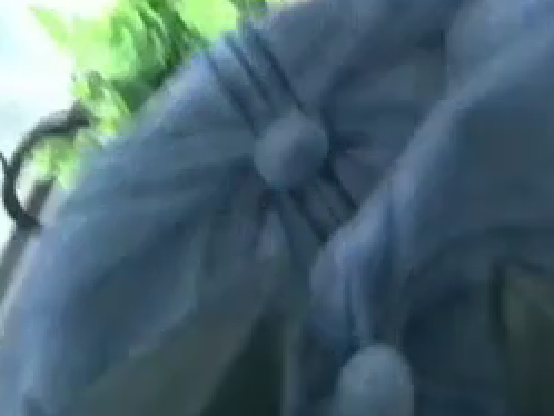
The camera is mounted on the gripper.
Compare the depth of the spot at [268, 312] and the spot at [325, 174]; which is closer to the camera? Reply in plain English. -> The spot at [268, 312] is nearer the lens.
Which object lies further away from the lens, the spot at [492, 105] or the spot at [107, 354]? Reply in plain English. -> Farther: the spot at [107, 354]
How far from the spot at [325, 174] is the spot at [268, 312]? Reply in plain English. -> Close to 53 millimeters.
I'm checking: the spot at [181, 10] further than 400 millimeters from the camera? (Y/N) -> N.
